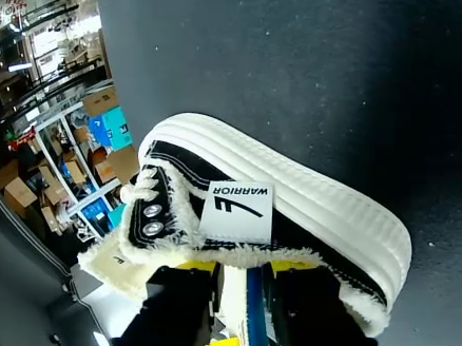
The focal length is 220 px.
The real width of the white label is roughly 34 mm.
